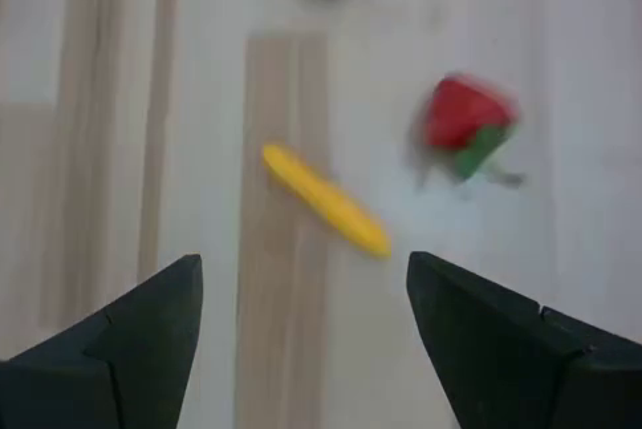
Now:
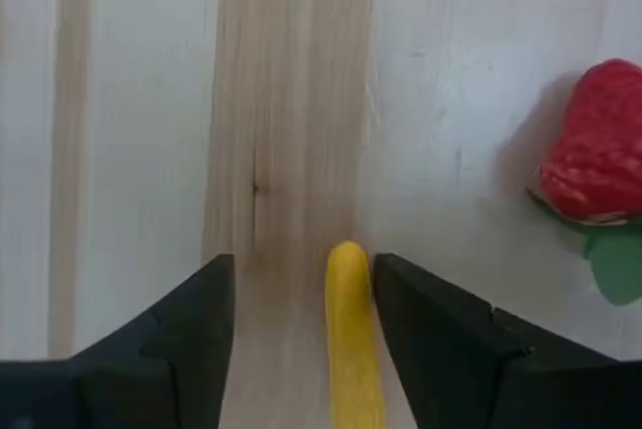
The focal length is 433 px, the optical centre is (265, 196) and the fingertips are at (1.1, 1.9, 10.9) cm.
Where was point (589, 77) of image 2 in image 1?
[439, 87]
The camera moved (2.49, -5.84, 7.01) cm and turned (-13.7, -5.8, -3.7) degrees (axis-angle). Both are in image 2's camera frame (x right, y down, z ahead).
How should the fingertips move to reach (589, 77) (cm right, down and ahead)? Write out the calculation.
Match in image 1: (439, 87)
Lens distortion: small
Without the rotation = (439, 87) rotated by (13.7, 5.8, 3.7) degrees = (524, -27)
Shift in y = -27 - 77 = -104 px
Pixels from centre = -27 - 196 = -223 px
Depth = (focal length * move down - pixels from centre * move ahead) / shift = (433 * (-5.84) - (-223) * 7.01) / (-104) = (-2528.72 - (-1563.23)) / (-104) = -965.49 / (-104) = 9.3 cm
Right of the camera = (x - centre x) * depth / focal length = (589 - 265) * 9.3 / 433 = 7.0 cm
Down from the camera = (y - centre y) * depth / focal length = (77 - 196) * 9.3 / 433 = -2.6 cm
From the fingertips = (right, down, depth) - fingertips = (7.0, -2.6, 9.3) - (1.1, 1.9, 10.9) = (5.9, -4.5, -1.6) cm
Between the fingers? no
